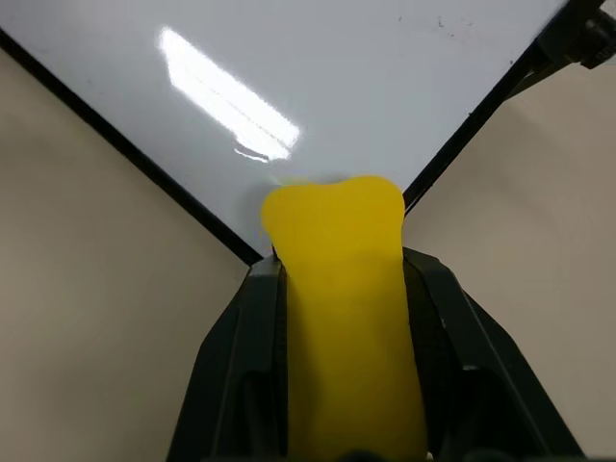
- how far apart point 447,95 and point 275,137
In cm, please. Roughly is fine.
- I'd say 5 cm.
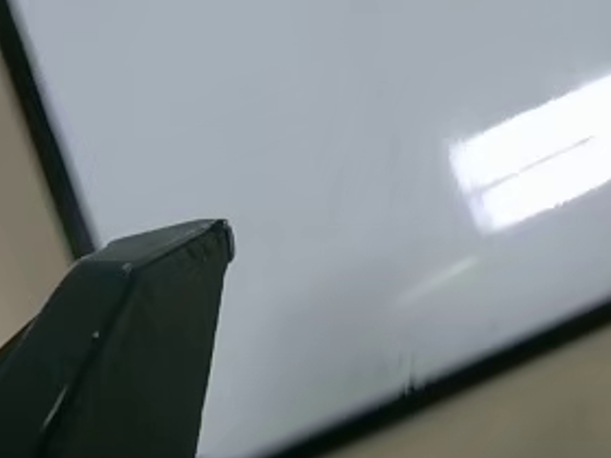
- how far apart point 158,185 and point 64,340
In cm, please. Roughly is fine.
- I'd say 8 cm.
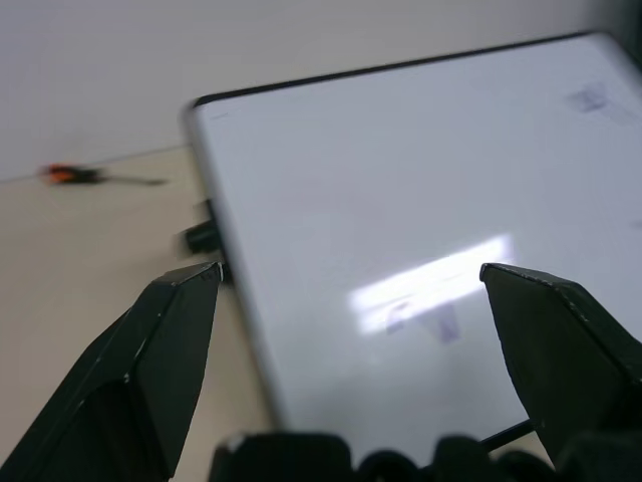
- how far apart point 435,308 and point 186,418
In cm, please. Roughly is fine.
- I'd say 12 cm.
